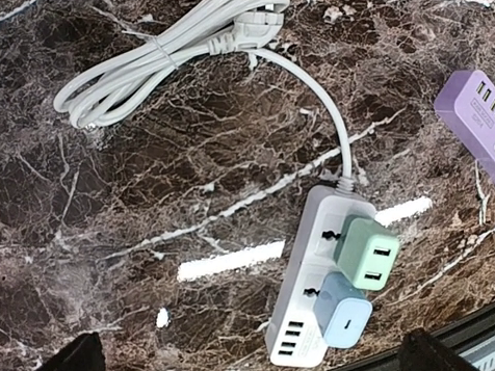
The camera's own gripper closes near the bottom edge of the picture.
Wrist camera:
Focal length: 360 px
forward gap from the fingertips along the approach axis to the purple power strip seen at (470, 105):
19 centimetres
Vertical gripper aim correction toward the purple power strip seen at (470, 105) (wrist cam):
Up
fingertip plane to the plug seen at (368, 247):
11 centimetres
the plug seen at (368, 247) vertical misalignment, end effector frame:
Down 5 centimetres
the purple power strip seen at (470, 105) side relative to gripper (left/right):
Right
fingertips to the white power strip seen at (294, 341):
21 centimetres
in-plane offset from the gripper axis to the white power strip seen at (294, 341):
Right 4 centimetres, down 16 centimetres
